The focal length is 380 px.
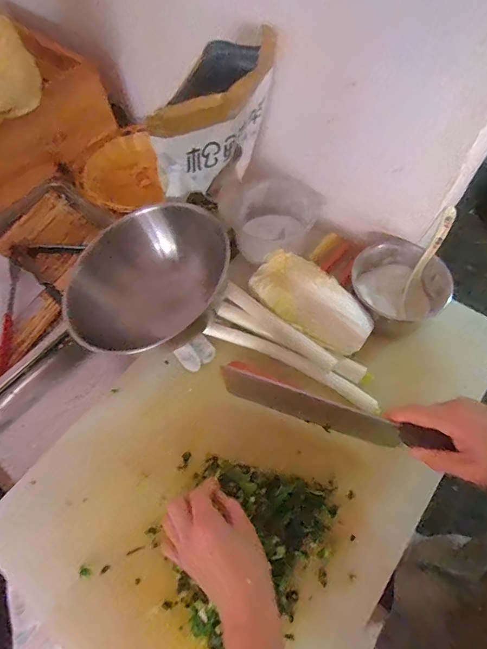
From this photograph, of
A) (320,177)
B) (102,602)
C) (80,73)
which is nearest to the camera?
(102,602)

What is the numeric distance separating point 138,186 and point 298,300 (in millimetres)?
427

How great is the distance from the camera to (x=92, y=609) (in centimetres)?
41.8

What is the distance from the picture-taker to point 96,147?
74.6cm

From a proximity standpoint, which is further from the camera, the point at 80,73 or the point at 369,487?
the point at 80,73

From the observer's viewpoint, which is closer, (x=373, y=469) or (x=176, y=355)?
(x=373, y=469)

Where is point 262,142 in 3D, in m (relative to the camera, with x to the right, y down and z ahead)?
(0.029, -0.282, 0.595)

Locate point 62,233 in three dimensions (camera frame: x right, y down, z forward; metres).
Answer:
(-0.349, -0.175, 0.741)

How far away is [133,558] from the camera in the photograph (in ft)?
1.480

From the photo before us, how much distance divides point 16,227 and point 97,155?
0.206 meters

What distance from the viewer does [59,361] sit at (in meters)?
0.595

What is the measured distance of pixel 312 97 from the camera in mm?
499

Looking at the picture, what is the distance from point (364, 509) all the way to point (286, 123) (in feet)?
1.720

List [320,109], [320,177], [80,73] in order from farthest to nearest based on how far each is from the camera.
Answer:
[80,73]
[320,177]
[320,109]

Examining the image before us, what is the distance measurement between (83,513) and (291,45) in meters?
0.632

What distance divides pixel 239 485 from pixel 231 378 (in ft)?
0.478

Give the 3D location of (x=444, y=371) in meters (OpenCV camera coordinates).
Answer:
(0.296, 0.070, 0.565)

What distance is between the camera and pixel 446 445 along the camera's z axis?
0.364 metres

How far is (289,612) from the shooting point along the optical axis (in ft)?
1.358

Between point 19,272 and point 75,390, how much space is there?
0.240 m

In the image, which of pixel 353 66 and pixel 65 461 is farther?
pixel 65 461

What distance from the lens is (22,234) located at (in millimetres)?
699

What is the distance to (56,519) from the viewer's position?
0.472m
